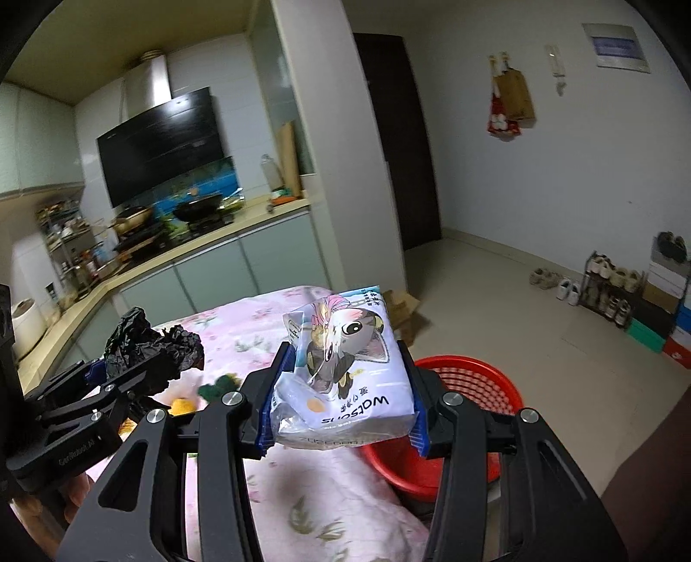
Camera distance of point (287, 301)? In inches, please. 22.7 inches.
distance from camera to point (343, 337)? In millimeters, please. 105 millimeters.
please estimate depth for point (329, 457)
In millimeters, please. 241 millimeters.
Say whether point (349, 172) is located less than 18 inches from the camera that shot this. No.
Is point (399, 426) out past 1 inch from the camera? Yes.
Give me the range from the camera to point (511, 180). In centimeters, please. 152.3 centimeters.
